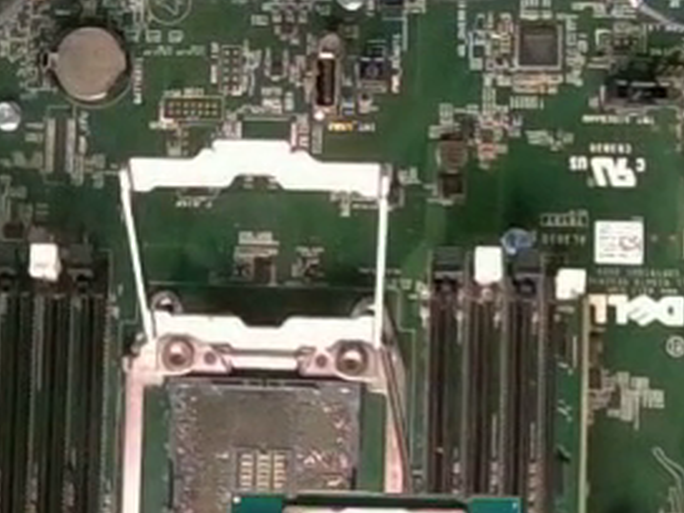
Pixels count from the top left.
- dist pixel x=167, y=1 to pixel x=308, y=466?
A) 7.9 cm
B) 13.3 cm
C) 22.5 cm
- B
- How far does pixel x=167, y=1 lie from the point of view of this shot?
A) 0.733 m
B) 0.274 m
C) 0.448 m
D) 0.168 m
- B
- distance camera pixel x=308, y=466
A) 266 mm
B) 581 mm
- A
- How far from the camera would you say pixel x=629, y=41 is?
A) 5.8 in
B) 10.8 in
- B
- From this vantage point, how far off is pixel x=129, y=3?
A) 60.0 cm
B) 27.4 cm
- B
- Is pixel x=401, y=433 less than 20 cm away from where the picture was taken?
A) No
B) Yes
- A
